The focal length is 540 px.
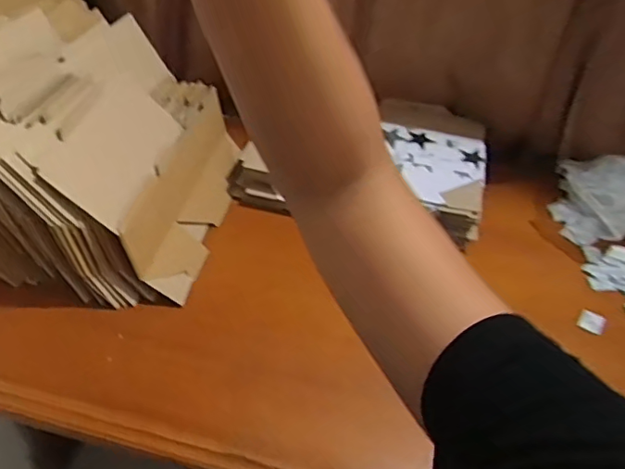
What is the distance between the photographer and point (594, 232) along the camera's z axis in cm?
108.8

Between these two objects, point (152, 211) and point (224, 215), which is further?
point (224, 215)

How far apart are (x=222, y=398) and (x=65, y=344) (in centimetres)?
25.5

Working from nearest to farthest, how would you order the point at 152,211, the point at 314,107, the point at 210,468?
the point at 314,107 → the point at 210,468 → the point at 152,211

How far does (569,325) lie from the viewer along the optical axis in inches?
36.54

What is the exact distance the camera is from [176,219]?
0.917 m

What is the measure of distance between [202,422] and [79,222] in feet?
1.077

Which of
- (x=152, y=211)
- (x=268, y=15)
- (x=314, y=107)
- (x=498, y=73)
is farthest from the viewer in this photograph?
(x=498, y=73)

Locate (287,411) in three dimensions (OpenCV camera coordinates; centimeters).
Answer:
(-3.7, 24.6, 75.0)

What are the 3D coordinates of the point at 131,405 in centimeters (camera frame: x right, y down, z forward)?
(-25.4, 24.0, 73.0)

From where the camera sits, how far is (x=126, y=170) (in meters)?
0.800

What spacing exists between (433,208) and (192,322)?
0.462m

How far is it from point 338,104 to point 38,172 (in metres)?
0.565

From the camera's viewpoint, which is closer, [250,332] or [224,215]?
[250,332]

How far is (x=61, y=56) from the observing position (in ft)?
2.686

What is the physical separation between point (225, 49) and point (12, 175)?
550 millimetres

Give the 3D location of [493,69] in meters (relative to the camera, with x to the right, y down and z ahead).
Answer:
(0.357, -0.332, 1.133)

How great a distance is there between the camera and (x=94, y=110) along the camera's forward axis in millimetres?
777

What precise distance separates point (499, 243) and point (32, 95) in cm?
80.5

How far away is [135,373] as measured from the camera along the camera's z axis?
29.87 inches

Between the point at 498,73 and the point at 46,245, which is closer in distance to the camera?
the point at 46,245

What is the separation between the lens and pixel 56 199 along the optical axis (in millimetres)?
706

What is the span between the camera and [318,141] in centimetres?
28.6
